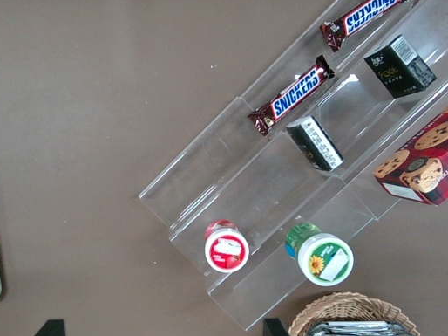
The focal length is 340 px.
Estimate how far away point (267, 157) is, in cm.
56.8
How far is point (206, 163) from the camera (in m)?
0.574
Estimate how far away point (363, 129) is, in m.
0.527
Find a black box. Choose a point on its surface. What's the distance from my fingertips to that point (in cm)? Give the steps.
Where the fingertips would meet: at (166, 321), depth ≈ 15.5 cm
Black box: at (401, 65), depth ≈ 40.6 cm
Ahead = object depth - fingertip depth = 40.6 - 15.5 = 25.1 cm
Right of the fingertips ≈ 27.1 cm
Down from the fingertips ≈ -22.4 cm
Total distance = sqrt(ahead^2 + right^2 + down^2) = sqrt(25.1^2 + 27.1^2 + (-22.4)^2) = 43.2 cm
